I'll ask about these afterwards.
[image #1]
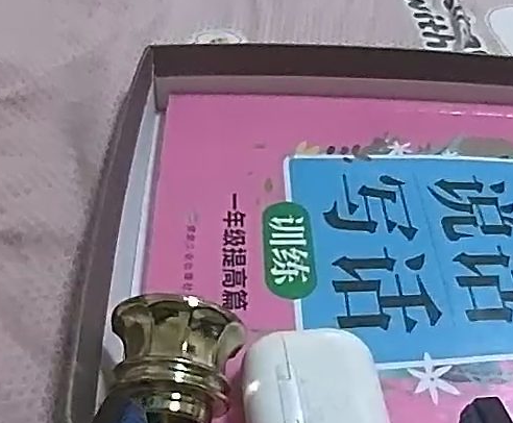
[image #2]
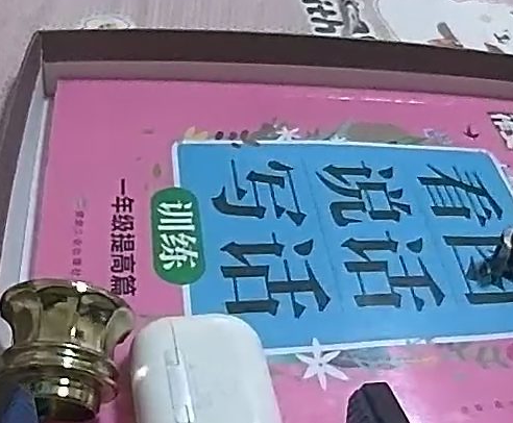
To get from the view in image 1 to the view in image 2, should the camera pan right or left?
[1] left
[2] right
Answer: [2] right
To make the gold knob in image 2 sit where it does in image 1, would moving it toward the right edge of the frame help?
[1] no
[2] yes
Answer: [2] yes
